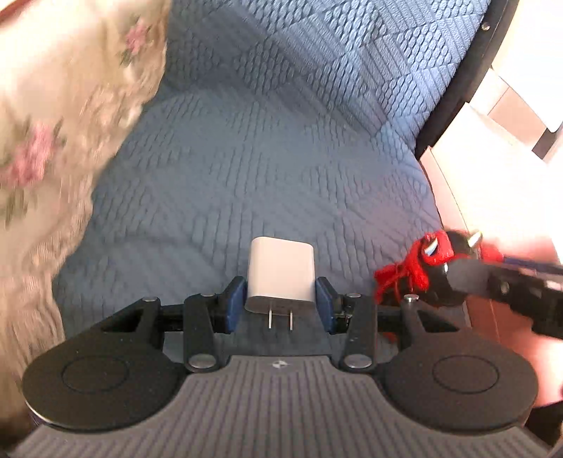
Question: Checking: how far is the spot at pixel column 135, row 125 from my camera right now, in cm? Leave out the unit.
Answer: 23.6

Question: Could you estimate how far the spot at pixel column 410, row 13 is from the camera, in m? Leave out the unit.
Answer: 0.202

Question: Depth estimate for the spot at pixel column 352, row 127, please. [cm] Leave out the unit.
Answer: 32.9

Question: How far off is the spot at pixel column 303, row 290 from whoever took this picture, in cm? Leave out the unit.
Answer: 14.5

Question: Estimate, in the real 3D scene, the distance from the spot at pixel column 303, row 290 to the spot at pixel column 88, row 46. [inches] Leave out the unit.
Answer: 9.4

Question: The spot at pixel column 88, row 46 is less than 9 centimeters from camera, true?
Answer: No

